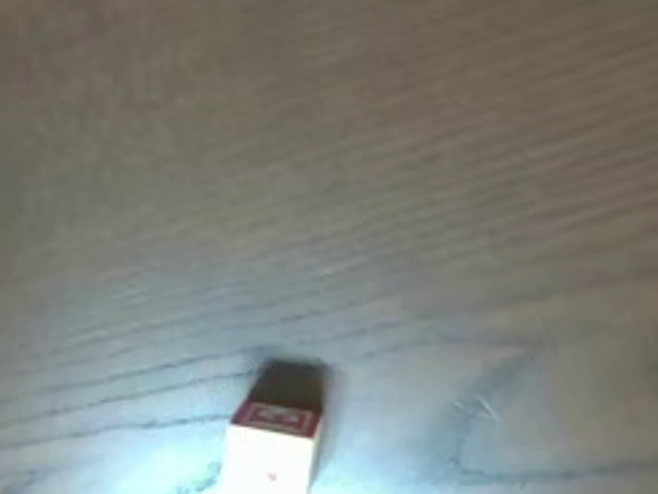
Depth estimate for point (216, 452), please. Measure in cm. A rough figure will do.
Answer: 33cm
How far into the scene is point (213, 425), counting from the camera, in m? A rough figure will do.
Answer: 0.33m
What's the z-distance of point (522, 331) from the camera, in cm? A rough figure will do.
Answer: 31cm
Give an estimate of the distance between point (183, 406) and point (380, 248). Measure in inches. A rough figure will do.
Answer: 4in
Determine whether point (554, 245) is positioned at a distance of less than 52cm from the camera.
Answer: yes
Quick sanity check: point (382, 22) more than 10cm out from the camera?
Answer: yes
